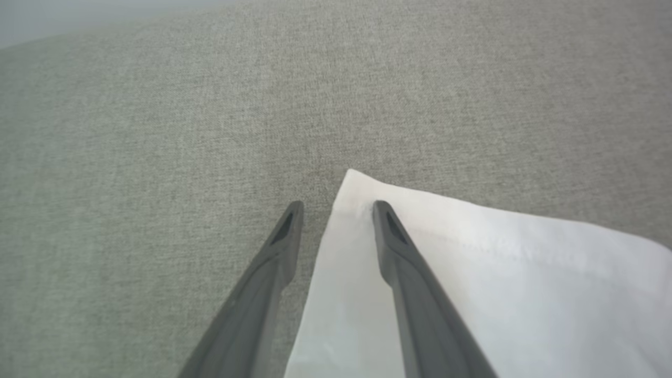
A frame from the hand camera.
[INFO] how much farther the point at <91, 81> is than the white sleeve @ <472, 272>: 41 millimeters
[INFO] 3D distance between the point at <484, 197> and the white sleeve @ <472, 272>: 29 millimeters
[INFO] deeper of the point at <250, 35> and the point at <363, 251>: The point at <250, 35>
[INFO] range to the point at <484, 197>: 98 millimeters
